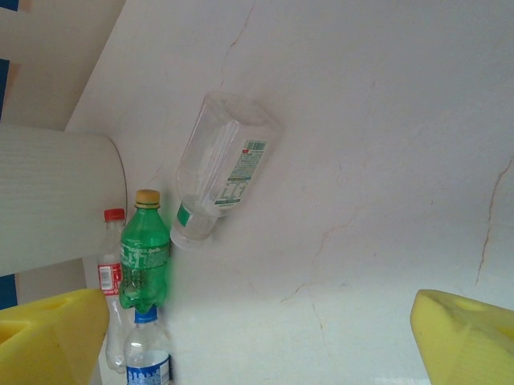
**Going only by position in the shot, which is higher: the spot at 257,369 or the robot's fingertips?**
The robot's fingertips are higher in the shot.

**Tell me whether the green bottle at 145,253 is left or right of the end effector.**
The answer is left.

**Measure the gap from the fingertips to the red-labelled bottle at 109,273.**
Approximately 43.2 cm.

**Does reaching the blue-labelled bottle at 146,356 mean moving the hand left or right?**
Left.

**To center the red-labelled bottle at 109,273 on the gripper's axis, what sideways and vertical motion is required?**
The gripper should go 21.8 cm left and 24.1 cm down.

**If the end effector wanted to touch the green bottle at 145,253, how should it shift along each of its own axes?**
The hand-frame displacement from the fingertips to the green bottle at 145,253 is 14.5 cm left, 18.0 cm down and 25.7 cm forward.

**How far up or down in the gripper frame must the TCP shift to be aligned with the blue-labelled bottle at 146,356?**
It's 31.7 cm down.

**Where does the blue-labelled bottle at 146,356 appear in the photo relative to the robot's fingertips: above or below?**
In the photo, the blue-labelled bottle at 146,356 is below the robot's fingertips.

